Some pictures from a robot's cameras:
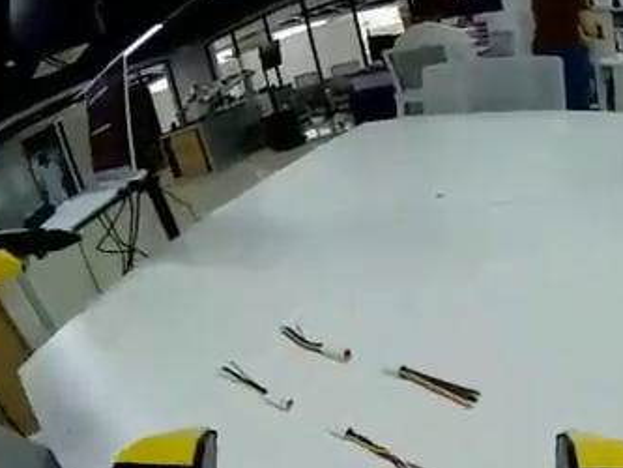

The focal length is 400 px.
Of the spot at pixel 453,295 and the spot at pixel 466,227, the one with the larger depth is the spot at pixel 466,227.
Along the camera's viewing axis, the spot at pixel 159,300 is 55.5 centimeters out.
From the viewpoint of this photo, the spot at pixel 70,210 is 75.6 centimeters away.
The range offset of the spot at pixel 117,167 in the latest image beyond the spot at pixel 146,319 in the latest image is 24.5 centimeters.
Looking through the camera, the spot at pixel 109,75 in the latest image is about 72.5 centimeters away.
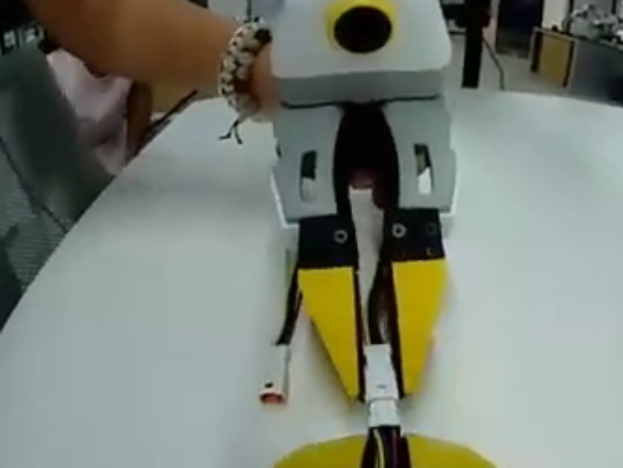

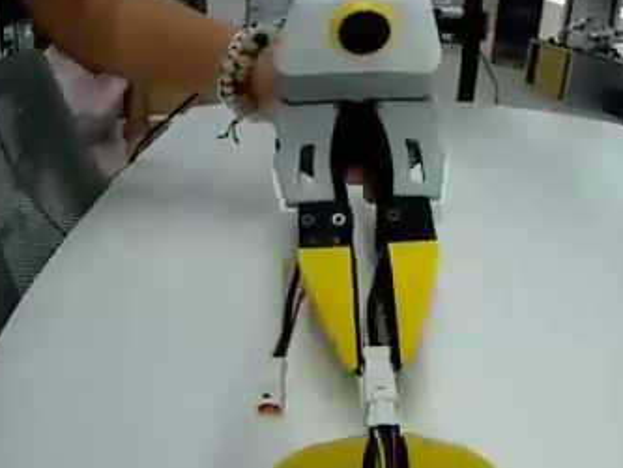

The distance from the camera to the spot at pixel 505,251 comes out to 23.8 centimeters.
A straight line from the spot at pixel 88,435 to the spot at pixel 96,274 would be 12.5 centimeters long.
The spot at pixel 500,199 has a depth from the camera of 29.9 centimeters.
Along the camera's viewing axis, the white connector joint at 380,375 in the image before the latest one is 13.4 centimeters out.
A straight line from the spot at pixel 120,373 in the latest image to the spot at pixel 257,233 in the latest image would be 13.3 centimeters long.
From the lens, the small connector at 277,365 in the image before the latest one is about 15.9 centimeters away.
